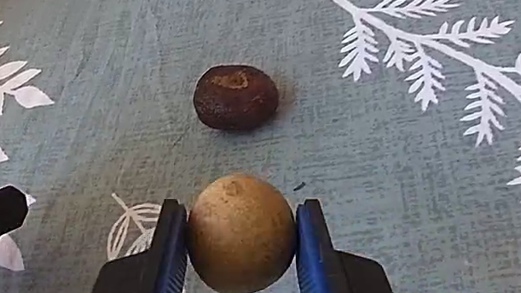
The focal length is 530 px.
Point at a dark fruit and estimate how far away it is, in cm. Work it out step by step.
Pixel: (234, 98)
Edges: (193, 98), (278, 98)
Apparent size = 278 - 193 = 85 px
Physical size ≈ 4.1 cm
Depth = focal length × physical size / apparent size = 530 × 4.1 / 85 = 25.6 cm
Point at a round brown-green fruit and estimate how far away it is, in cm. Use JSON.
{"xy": [240, 229], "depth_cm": 11.1}
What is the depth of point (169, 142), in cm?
26.6
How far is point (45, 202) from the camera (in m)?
0.26
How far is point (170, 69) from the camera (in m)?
0.31
